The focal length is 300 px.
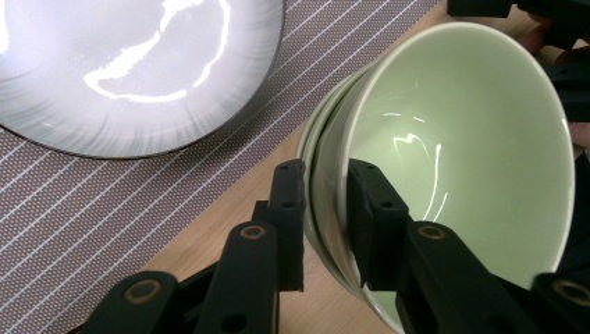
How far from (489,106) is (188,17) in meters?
0.18

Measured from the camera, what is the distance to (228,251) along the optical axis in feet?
0.21

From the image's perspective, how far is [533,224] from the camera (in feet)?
0.47

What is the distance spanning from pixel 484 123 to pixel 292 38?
0.425ft

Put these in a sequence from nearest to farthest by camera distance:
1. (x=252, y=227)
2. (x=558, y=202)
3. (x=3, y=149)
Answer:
1. (x=252, y=227)
2. (x=558, y=202)
3. (x=3, y=149)

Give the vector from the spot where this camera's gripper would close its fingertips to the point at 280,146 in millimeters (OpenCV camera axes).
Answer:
(-20, -22, 94)

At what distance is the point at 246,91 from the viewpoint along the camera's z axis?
17.5cm

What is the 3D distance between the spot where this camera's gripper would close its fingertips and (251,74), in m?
0.10

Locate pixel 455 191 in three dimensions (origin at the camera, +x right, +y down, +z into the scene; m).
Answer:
(0.097, 0.014, 0.183)

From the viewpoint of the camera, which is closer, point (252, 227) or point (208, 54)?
point (252, 227)

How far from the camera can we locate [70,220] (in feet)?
0.61

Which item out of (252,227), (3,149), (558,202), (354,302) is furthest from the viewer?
(354,302)

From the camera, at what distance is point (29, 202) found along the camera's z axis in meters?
0.18

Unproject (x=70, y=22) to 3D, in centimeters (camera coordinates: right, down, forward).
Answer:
(-13.1, -8.4, 17.4)

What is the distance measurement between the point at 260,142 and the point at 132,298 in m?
0.16

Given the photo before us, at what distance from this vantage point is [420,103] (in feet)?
0.56

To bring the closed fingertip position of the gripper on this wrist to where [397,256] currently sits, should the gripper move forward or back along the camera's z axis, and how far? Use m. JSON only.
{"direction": "back", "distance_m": 0.036}

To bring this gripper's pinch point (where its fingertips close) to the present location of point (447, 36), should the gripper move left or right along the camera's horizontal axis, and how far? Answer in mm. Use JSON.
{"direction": "right", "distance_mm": 44}

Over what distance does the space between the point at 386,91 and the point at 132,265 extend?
18.8 cm

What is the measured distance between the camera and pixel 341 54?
0.21 m

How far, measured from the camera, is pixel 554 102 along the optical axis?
0.409 ft

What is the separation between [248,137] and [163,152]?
58mm

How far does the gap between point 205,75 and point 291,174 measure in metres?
0.12

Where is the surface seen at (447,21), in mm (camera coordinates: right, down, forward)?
(115, -111, 228)

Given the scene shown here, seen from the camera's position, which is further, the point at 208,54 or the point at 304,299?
the point at 304,299

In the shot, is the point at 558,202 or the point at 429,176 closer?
the point at 558,202

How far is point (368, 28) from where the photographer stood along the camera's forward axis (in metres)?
0.21
